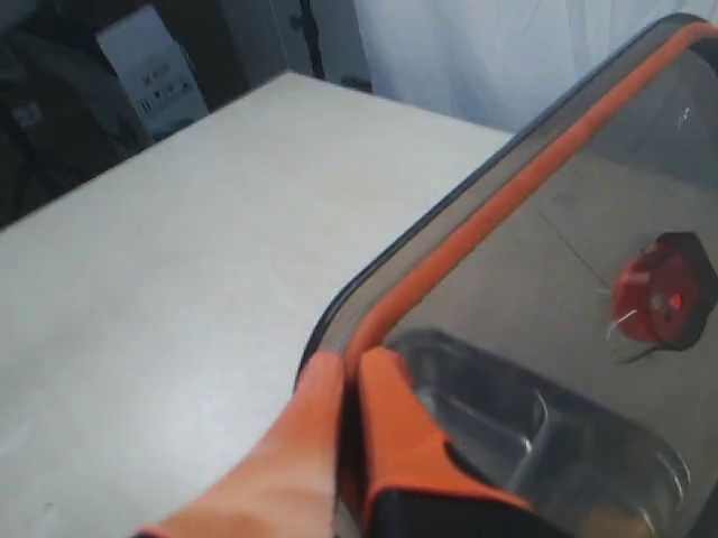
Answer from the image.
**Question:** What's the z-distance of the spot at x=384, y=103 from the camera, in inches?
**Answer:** 36.1

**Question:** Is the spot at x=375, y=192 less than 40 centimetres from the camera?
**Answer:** no

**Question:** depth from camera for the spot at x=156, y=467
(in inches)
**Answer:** 18.3

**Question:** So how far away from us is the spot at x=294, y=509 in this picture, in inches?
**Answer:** 2.5

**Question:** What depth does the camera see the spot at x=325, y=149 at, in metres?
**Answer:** 0.834

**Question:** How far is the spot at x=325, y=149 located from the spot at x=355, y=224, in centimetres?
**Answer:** 20.5

